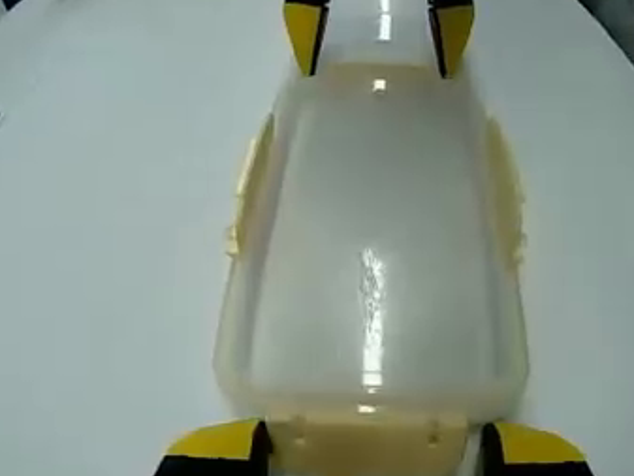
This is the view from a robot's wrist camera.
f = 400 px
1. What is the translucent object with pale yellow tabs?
It looks like a plastic food container or its lid, with clip-like flaps on its sides.
2. Is it the spot at (580, 110) or the pale yellow end latch at (369, 444) that's closer to the camera? Tell me briefly.
Looks like the pale yellow end latch at (369, 444).
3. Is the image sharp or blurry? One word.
Blurry
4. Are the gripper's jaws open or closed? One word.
Open
